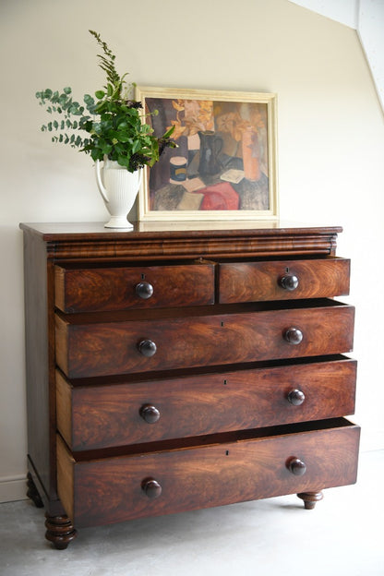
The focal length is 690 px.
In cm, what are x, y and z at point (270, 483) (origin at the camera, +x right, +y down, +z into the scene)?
(26, 64, 224)

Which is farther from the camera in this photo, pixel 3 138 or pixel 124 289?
pixel 3 138

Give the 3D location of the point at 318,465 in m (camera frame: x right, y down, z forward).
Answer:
(0.42, 0.59, 2.29)

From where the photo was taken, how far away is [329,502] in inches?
103

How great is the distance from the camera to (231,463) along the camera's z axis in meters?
2.19

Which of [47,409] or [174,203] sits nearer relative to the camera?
[47,409]

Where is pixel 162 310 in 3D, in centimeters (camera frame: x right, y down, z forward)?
(-10, 8, 233)

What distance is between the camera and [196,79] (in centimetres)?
271

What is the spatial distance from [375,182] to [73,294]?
5.43 ft

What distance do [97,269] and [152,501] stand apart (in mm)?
733

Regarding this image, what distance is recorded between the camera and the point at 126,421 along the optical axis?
81.0 inches

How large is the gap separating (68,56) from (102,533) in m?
1.70

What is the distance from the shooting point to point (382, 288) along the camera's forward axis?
3.11 metres

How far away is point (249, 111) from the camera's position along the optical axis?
279 cm

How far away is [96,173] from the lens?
2322mm

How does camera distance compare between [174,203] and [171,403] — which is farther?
[174,203]

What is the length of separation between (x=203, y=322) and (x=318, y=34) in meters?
1.48

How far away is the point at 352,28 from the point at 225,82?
0.63 metres

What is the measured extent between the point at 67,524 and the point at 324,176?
1.75 metres

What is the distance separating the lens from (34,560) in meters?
2.18

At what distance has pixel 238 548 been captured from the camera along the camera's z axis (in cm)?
226
